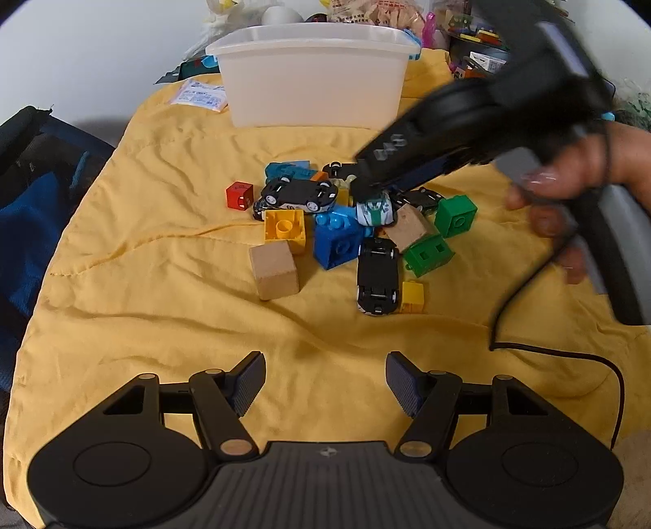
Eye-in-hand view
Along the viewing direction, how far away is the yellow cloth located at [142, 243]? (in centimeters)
24.9 centimeters
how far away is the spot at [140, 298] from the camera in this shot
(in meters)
0.215 meters
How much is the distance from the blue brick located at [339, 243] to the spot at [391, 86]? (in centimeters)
26.2 centimeters
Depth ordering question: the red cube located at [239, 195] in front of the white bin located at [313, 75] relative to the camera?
yes
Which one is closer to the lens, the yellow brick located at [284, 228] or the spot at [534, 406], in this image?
the spot at [534, 406]
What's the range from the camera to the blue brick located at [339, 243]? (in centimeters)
23.0 centimeters
